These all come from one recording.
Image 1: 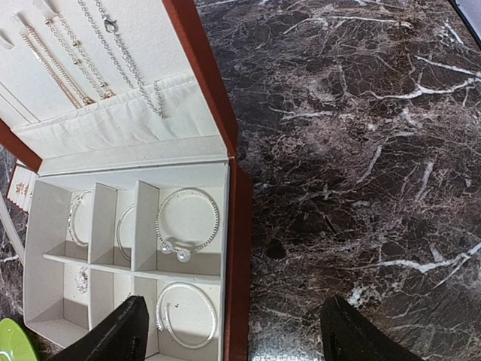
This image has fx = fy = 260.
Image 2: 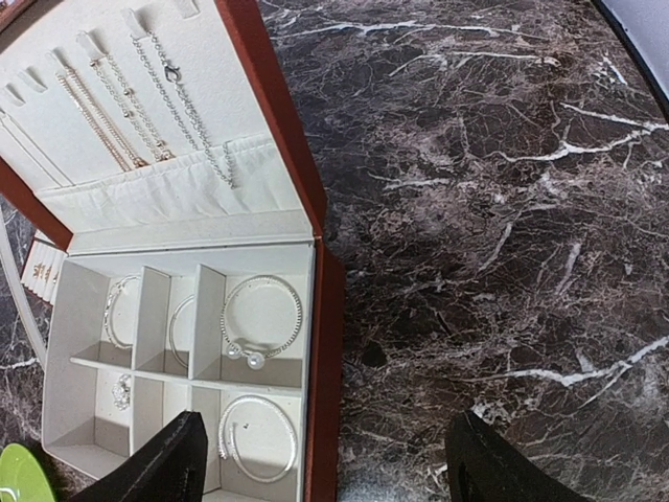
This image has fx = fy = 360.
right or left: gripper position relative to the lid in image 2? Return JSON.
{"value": "right"}
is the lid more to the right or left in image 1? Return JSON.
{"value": "left"}
